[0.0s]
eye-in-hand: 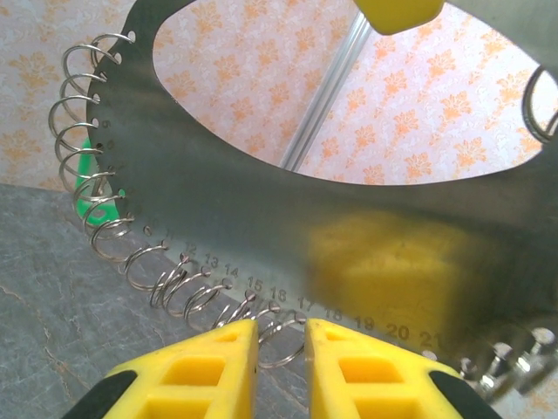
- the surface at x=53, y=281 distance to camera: 0.382 m
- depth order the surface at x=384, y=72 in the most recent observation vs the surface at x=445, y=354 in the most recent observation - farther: the surface at x=384, y=72 in the most recent observation
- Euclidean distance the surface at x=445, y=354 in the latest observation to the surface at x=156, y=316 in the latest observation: 0.383 m
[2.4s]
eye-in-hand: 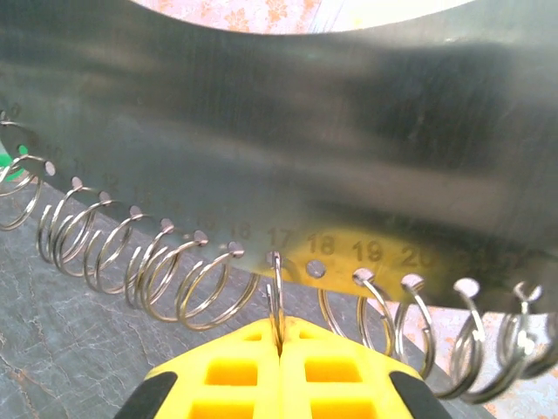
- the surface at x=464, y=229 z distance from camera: 0.065 m
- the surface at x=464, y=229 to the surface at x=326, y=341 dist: 0.037 m
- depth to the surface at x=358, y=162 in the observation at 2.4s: 0.068 m
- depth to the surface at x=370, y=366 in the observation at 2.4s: 0.066 m
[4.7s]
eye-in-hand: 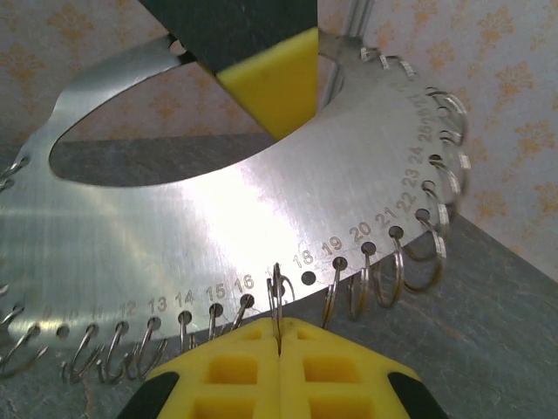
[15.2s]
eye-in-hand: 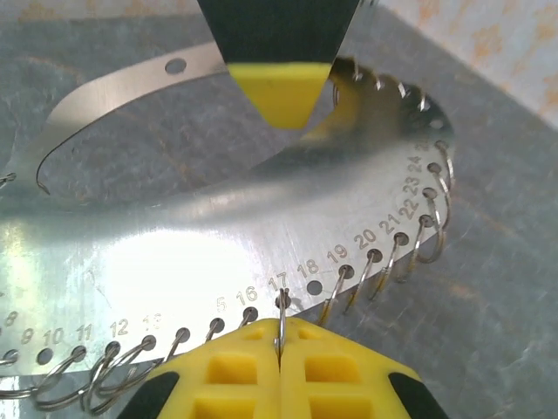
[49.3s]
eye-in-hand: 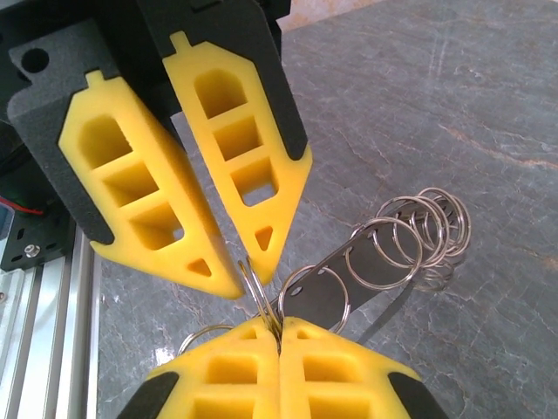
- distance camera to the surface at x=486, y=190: 0.312 m
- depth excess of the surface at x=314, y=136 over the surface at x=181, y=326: 0.128 m
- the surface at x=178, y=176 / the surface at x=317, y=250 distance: 0.224 m
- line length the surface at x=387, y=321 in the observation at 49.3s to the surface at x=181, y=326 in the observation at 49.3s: 0.162 m
